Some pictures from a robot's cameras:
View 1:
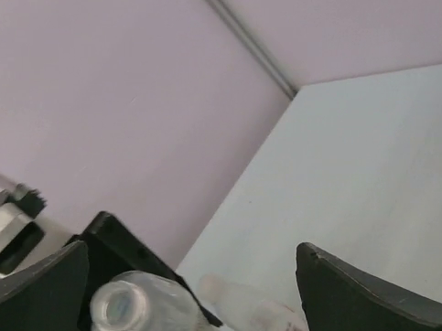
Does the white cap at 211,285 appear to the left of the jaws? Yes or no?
No
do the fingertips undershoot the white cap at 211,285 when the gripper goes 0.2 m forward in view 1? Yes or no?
No
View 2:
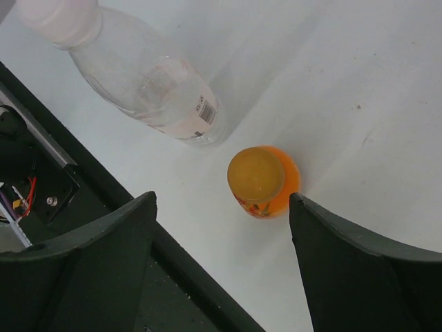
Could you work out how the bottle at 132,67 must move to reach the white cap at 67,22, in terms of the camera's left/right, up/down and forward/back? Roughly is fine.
0.02 m to the left, 0.01 m up and 0.04 m back
